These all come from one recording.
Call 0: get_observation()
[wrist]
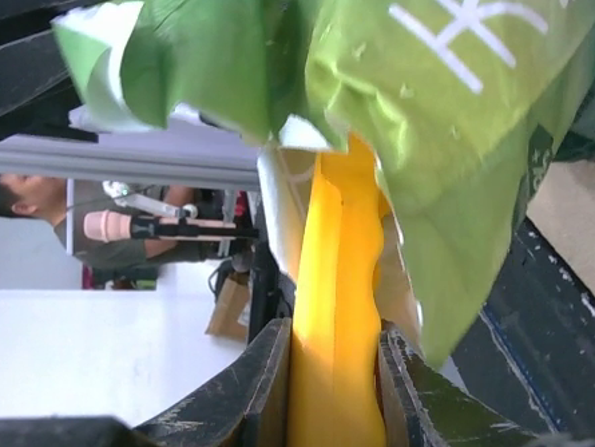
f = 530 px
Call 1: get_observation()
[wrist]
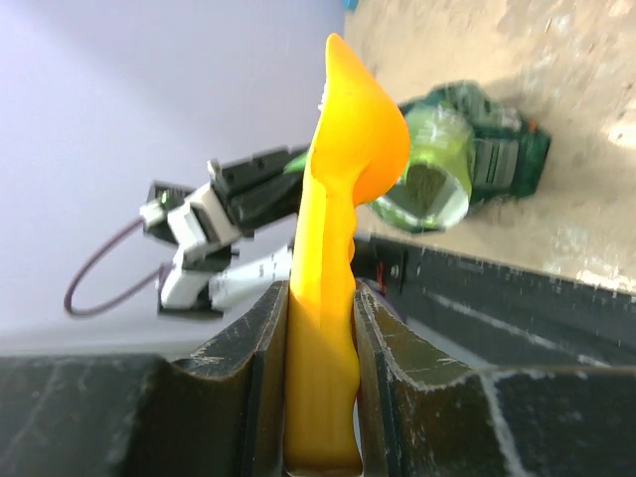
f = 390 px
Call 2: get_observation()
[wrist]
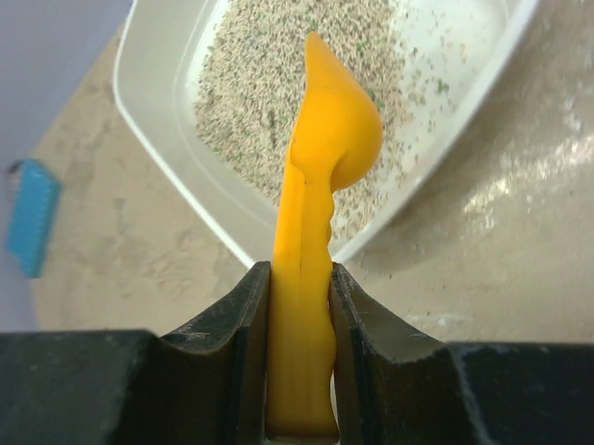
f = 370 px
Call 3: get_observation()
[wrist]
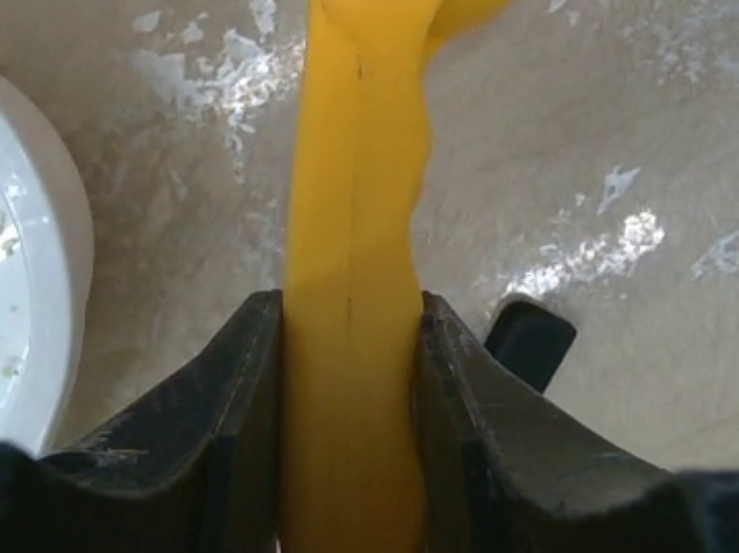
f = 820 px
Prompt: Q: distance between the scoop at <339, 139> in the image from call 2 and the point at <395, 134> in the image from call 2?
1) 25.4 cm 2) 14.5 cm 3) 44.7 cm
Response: 2

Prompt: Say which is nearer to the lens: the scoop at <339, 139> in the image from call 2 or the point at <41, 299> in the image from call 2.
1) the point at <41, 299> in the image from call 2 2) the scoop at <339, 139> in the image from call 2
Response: 2

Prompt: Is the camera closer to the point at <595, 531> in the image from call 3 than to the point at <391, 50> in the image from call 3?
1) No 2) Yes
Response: 2

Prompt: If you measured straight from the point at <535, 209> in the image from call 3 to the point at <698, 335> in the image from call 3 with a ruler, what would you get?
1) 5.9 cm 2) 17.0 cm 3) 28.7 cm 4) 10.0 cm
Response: 1

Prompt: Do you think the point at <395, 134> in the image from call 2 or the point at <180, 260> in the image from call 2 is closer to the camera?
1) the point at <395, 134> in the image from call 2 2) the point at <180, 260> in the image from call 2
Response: 1

